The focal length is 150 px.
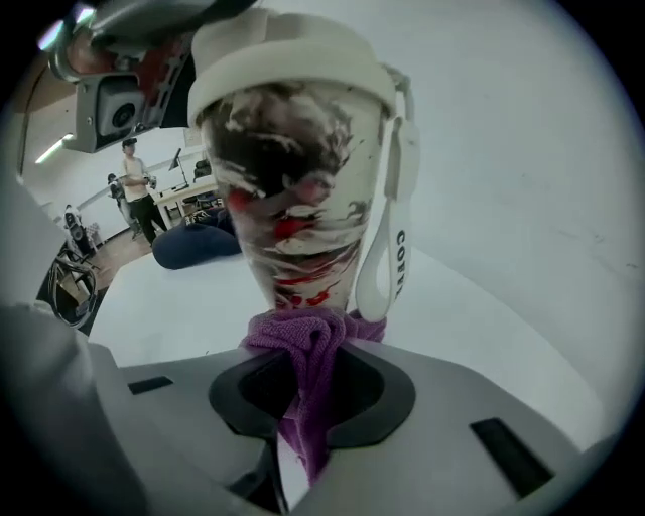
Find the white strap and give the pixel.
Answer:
[388, 243]

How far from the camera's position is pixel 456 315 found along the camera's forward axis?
163 mm

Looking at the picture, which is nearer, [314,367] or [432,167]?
[314,367]

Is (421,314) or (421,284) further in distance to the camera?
(421,284)

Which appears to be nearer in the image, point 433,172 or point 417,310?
point 417,310

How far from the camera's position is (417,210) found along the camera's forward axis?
271 mm

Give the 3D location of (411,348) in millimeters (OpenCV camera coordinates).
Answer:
(100, 103, 141)

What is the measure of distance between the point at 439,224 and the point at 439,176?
3.43 inches

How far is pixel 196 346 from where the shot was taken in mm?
129

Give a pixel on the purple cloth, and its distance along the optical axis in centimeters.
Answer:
(303, 338), 8.4 centimeters

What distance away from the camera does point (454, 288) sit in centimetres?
20.4

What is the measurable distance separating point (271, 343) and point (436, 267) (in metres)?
0.303

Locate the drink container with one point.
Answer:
[303, 203]

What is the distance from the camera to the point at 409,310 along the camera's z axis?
0.182m

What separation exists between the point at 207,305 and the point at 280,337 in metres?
0.160

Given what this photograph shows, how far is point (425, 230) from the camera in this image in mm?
268

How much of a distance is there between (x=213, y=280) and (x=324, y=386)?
21.9 cm

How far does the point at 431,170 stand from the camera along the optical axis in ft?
0.726

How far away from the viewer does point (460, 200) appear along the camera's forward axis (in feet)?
0.651

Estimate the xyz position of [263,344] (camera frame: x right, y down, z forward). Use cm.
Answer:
(-3.6, 5.3, 8.2)
